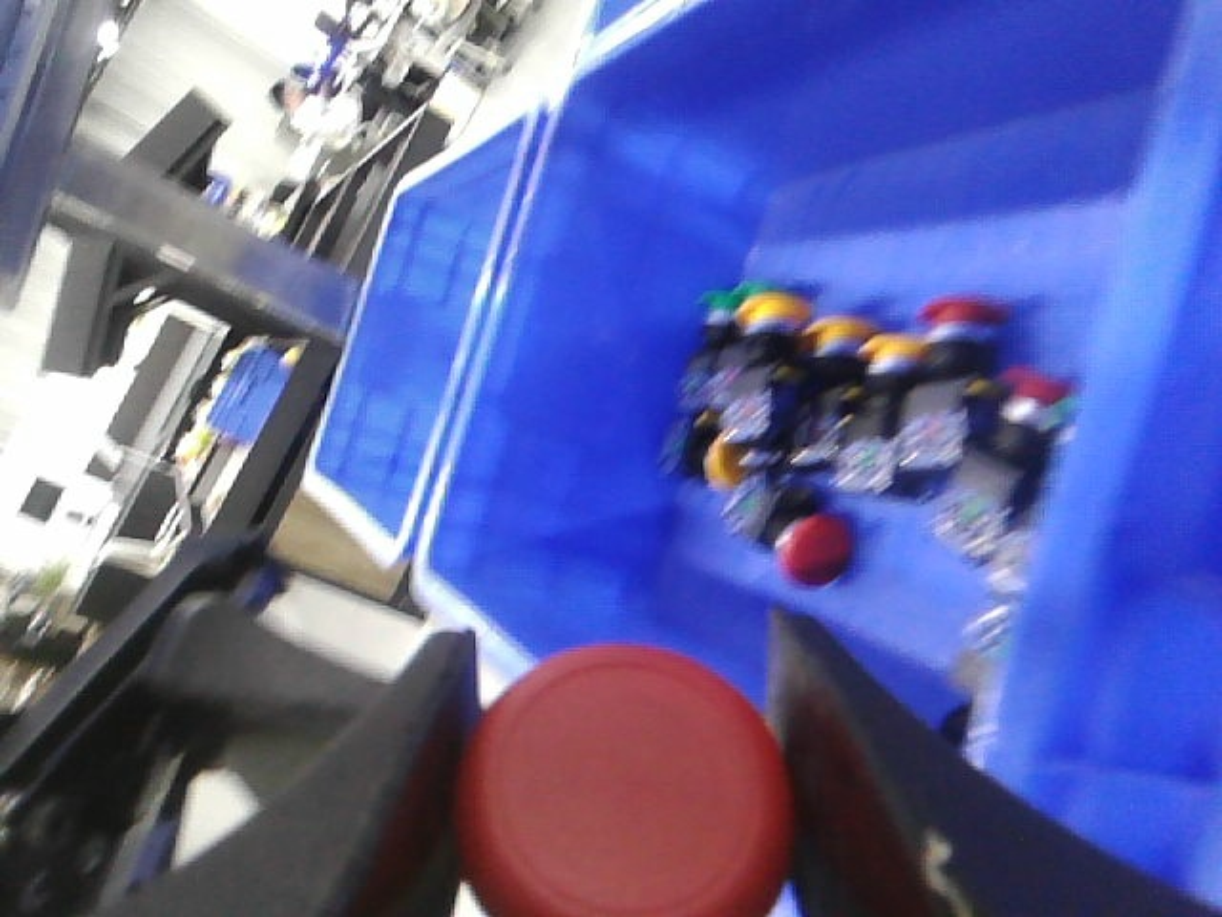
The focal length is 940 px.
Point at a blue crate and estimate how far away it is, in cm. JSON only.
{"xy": [422, 304], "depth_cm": 100.2}
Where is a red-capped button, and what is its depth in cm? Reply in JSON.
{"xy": [625, 784], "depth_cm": 9.8}
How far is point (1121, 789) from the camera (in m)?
0.206
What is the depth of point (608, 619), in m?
0.573
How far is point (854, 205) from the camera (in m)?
0.553
